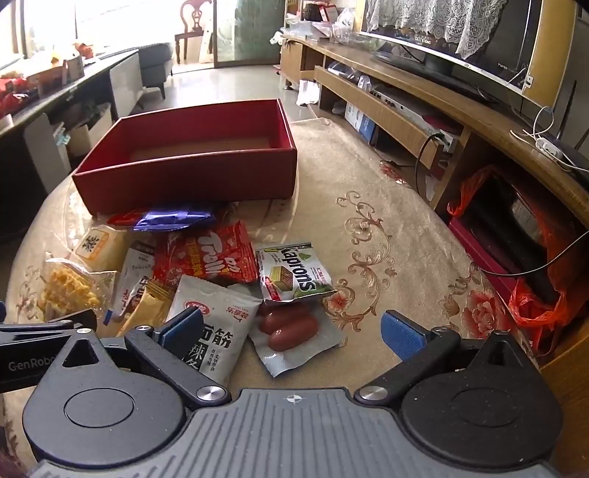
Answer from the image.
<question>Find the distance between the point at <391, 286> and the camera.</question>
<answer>25.8 cm</answer>
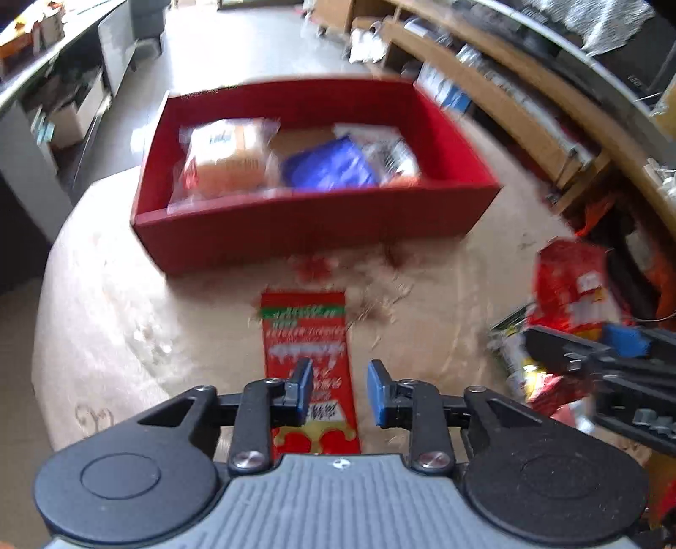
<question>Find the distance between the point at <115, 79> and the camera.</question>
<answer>62.7 cm</answer>
